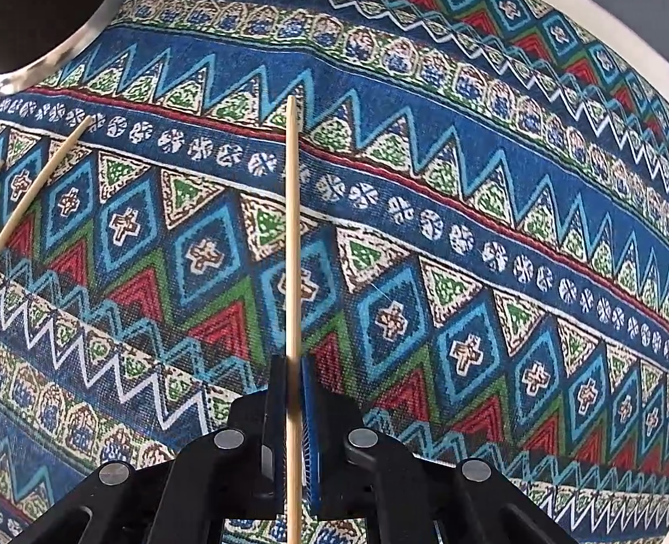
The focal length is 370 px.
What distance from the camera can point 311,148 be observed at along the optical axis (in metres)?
0.14

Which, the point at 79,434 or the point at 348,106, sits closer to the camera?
the point at 79,434

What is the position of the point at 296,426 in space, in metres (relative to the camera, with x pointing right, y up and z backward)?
(-0.011, -0.048, -0.108)

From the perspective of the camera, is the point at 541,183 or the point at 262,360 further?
the point at 541,183

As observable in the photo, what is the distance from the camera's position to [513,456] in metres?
0.13

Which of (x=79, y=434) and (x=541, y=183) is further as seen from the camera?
(x=541, y=183)

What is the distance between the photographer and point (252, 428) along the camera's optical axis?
8.2 cm

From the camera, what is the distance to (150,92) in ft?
0.47

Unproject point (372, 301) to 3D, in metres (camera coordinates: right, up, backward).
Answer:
(0.014, -0.011, -0.135)

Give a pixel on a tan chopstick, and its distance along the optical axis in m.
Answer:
(291, 236), 0.130 m

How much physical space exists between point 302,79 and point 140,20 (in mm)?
106

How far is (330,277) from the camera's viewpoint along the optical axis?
0.14 metres

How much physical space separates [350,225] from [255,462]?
9.2 cm

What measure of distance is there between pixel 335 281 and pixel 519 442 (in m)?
0.10

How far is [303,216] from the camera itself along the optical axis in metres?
0.14

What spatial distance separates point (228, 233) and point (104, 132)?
0.268ft

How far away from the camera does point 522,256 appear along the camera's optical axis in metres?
0.14

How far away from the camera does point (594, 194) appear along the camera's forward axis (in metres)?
0.15
